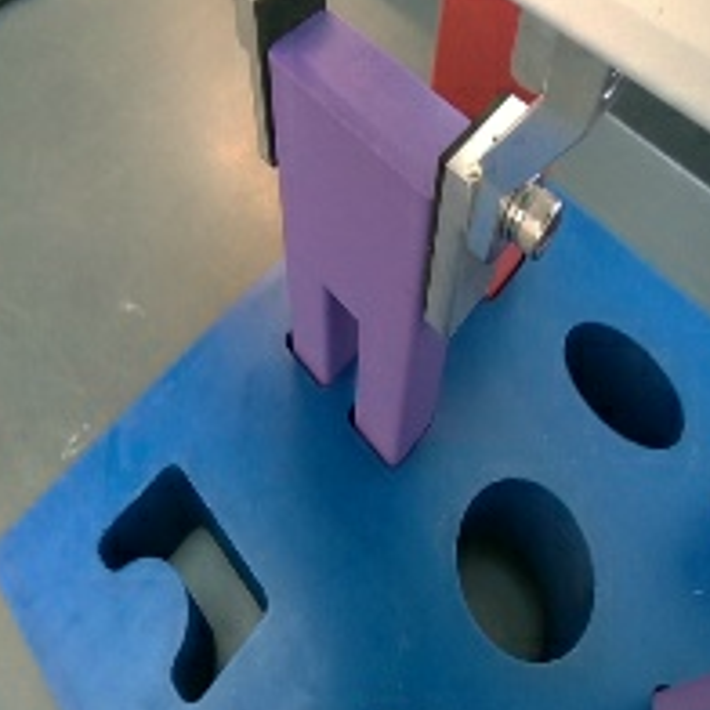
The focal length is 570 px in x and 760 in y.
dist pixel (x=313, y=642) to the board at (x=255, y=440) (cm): 5.3
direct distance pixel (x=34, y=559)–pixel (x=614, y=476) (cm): 18.9
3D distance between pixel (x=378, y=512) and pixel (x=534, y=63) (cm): 11.8
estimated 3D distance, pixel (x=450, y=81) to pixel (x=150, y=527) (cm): 15.6
